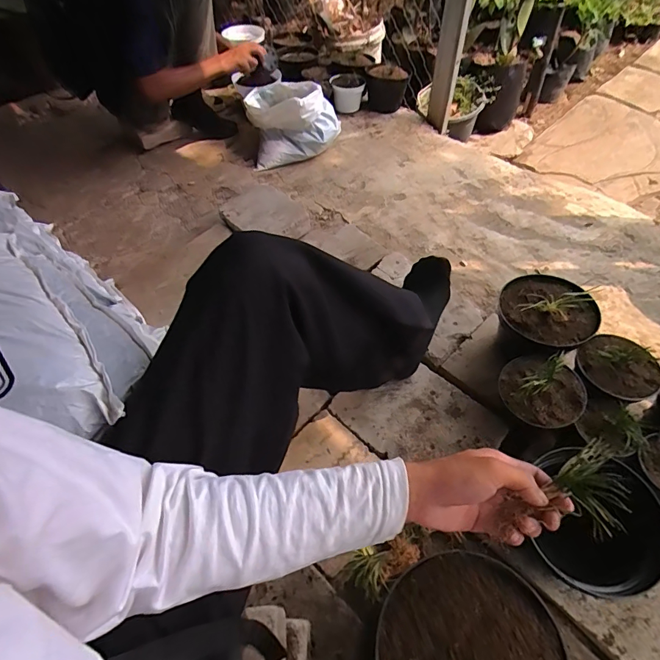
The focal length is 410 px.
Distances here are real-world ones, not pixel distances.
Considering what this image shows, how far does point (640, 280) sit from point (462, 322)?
0.511 metres

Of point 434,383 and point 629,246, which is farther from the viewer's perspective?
point 629,246

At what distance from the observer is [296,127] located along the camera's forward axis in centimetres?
126.3

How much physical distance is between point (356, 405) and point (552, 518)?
457 millimetres

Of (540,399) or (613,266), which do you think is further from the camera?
(613,266)

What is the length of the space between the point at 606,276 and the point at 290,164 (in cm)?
96.6

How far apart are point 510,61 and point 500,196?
0.759m

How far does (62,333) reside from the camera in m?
0.396

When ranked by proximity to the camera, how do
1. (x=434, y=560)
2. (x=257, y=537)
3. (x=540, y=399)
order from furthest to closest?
(x=540, y=399)
(x=434, y=560)
(x=257, y=537)

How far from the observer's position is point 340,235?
1.068 m

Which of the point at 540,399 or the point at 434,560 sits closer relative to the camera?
the point at 434,560

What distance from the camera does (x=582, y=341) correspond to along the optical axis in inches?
28.33

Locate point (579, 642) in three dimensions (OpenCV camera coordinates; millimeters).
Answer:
(354, 444, 585)

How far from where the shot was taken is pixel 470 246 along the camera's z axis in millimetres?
1130

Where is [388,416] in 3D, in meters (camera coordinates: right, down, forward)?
(0.110, 0.162, 0.775)

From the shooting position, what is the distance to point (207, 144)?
1.490 metres

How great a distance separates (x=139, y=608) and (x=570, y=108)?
245.1 centimetres

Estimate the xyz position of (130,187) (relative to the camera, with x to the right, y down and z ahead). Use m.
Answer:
(-0.655, -0.468, 1.355)

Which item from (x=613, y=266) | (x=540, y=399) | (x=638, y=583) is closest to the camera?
(x=638, y=583)

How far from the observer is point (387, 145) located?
142.9cm

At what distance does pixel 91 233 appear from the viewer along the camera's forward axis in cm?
128.6

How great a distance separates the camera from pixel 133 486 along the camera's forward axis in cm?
32.3

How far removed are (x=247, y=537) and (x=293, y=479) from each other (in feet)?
0.195
